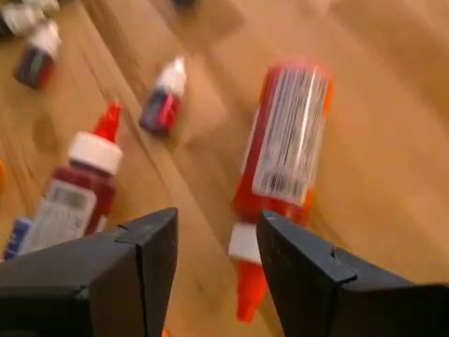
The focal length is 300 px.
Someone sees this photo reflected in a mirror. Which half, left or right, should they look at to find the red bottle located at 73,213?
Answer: right
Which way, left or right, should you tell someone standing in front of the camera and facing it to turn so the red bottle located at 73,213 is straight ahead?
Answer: right
